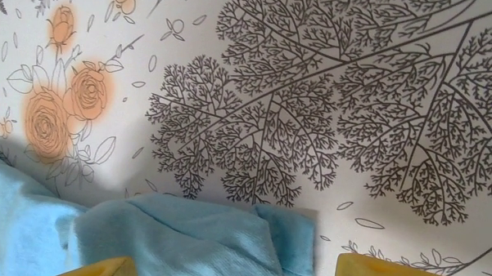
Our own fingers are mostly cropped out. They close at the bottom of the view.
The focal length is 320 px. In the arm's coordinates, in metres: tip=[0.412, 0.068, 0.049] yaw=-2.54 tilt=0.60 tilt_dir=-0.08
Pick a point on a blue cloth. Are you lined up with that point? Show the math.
Blue cloth: at (225, 271)
Where the gripper would land if it went straight down: (258, 250)
Gap right in the image ≈ -0.009 m
Gap up in the image ≈ -0.006 m
Image right, in the arm's axes = (cos(yaw), sin(yaw)) = (cos(-2.54), sin(-2.54)) = (-0.824, -0.566)
Image up, in the arm's axes = (-sin(yaw), cos(yaw)) = (0.566, -0.824)
Move = gap right × image right + gap up × image up = -0.009 × (-0.824, -0.566) + (-0.006) × (0.566, -0.824) = (0.004, 0.010) m
Target = tip + move = (0.412, 0.068) + (0.004, 0.010) = (0.416, 0.078) m
Distance to move = √(0.004² + 0.010²) = 0.011 m
Lined up (within 0.02 m)? 0.011 < 0.02, so yes
